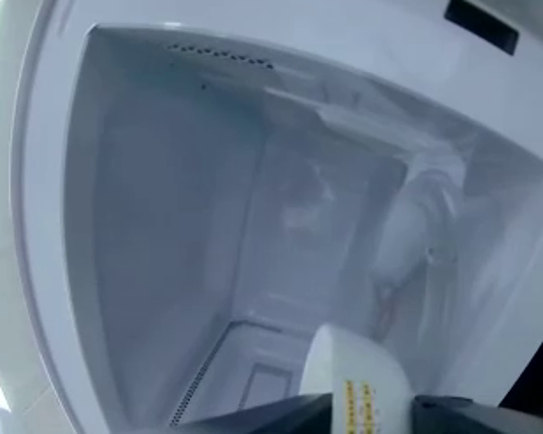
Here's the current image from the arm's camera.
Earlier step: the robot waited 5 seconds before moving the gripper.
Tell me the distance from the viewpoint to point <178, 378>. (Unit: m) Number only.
0.248
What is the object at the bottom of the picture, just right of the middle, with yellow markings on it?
A white, rounded gripper part
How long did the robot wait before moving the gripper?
The robot waited 5 seconds.
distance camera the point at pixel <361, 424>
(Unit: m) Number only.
0.076
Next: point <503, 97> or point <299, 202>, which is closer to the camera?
point <503, 97>
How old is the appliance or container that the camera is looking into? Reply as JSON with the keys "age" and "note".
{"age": null, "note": "The age can't be told from the photo."}
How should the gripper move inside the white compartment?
Slowly, without scraping the walls
